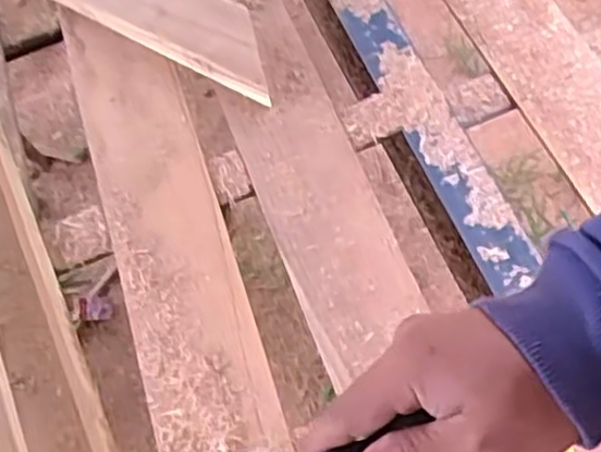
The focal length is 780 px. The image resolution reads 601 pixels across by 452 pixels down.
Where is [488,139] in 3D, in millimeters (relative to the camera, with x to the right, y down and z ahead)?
(503, -230, 2069)

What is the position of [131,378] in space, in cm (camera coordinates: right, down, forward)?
(-42.2, 38.0, 198.4)

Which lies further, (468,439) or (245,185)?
(245,185)

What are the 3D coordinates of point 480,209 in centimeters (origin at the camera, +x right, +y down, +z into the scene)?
(29.2, -2.6, 125.5)

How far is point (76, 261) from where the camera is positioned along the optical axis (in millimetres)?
1288

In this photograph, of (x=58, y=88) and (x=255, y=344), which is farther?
(x=58, y=88)

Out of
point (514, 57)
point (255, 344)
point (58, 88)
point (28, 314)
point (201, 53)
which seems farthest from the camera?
point (58, 88)

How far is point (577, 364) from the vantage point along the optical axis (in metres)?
0.30

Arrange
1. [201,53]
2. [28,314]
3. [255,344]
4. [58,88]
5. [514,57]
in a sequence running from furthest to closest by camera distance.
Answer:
[58,88] > [514,57] > [201,53] > [255,344] > [28,314]

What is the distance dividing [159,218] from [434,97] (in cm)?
51.1

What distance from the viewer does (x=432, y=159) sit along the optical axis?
130.4cm

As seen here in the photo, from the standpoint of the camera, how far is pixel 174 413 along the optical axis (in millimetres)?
1159

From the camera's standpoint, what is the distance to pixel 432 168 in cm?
130.5

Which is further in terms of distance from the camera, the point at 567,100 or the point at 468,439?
the point at 567,100

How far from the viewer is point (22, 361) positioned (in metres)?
0.58

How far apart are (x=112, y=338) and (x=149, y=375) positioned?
0.92m

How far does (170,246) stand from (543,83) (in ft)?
2.45

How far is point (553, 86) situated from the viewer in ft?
4.69

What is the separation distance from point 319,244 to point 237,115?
280mm

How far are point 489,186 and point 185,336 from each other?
536 mm

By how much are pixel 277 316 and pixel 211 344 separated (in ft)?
2.88

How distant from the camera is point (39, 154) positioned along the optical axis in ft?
7.26

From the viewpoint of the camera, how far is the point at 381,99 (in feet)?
4.38
